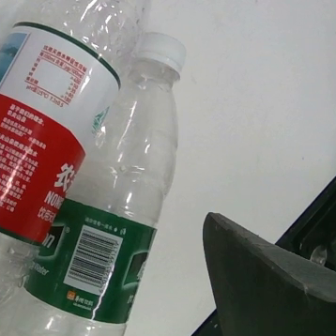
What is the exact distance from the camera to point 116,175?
22.2cm

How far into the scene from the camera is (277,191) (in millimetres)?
401

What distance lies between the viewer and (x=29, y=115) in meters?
0.173

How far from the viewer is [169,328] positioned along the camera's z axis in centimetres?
33.2

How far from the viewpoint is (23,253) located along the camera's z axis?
0.179 meters

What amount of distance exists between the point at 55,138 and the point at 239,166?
212mm

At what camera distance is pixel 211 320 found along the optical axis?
364mm

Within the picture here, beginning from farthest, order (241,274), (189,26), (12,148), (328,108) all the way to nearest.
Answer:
1. (328,108)
2. (189,26)
3. (12,148)
4. (241,274)

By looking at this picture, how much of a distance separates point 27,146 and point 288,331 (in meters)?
0.129

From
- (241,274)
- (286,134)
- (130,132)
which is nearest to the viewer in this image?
(241,274)

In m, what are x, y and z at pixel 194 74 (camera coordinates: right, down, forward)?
(0.018, -0.070, 0.314)

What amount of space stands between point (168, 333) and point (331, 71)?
298mm

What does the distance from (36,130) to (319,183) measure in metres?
0.347

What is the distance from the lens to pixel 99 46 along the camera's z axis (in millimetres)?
190

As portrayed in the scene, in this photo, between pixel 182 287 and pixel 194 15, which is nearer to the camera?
pixel 194 15

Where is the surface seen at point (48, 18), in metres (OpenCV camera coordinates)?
(-0.058, -0.073, 0.192)

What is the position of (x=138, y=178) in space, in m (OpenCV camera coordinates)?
(-0.017, 0.006, 0.226)

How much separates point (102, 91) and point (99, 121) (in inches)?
0.65

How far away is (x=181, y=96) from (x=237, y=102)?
0.206 feet

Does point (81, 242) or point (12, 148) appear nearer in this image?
point (12, 148)

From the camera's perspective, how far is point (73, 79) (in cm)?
18.2

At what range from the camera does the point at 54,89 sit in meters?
0.178

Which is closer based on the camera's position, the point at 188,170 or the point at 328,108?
the point at 188,170
